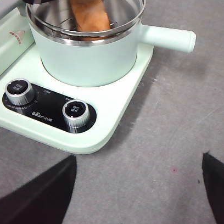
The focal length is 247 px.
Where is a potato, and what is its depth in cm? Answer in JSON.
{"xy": [89, 13], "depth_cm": 33.6}
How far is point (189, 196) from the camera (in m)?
0.337
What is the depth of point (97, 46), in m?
0.306
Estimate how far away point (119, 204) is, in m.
0.324
